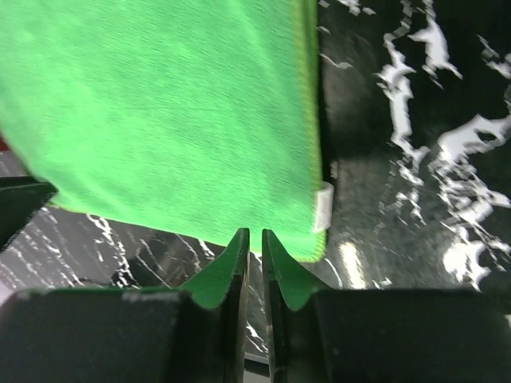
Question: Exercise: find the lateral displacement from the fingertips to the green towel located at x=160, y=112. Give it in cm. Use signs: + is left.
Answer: 5.5

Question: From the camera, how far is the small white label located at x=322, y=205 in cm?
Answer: 16.9

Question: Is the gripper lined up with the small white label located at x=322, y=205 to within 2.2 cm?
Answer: No

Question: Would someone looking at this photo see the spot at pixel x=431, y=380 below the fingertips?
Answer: Yes

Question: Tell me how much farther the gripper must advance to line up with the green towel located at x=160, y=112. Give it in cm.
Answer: 7.2

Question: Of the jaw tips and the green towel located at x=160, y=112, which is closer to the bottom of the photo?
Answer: The jaw tips

